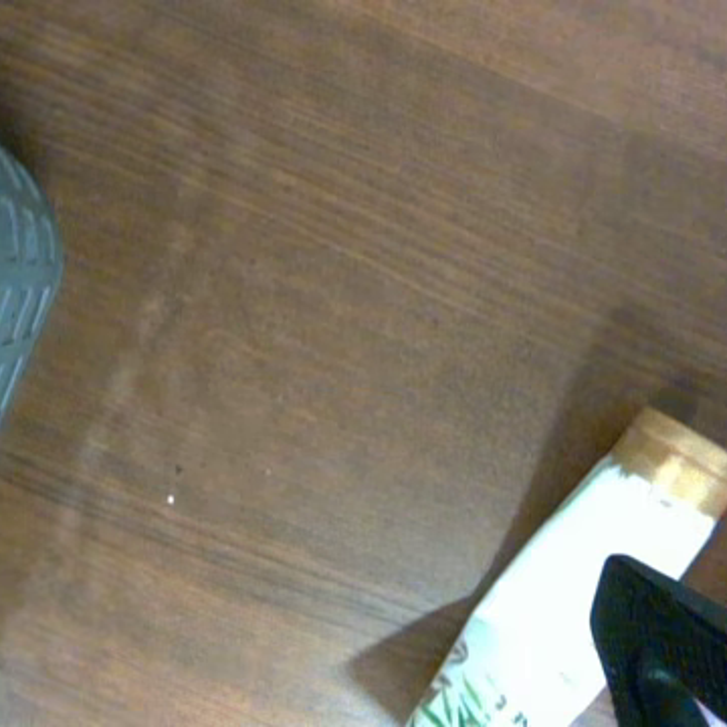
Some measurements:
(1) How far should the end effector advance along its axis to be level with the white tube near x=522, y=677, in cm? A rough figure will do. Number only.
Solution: 13
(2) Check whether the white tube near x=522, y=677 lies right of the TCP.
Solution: yes
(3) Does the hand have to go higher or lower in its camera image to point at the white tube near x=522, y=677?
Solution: down
